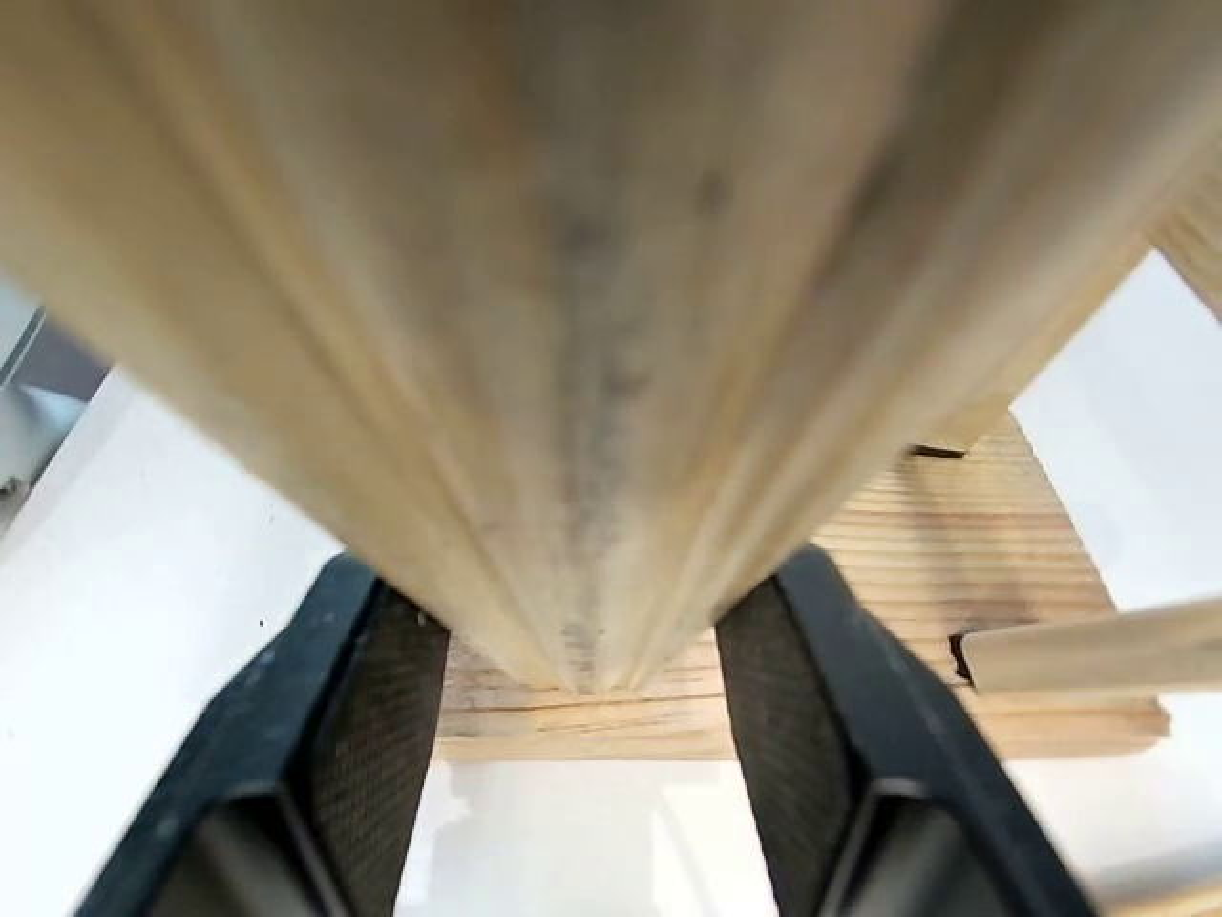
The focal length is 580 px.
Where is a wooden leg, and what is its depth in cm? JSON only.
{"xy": [1156, 650], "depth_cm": 13.2}
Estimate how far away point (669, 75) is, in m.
0.035
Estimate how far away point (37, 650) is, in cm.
17.2
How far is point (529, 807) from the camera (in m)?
0.168
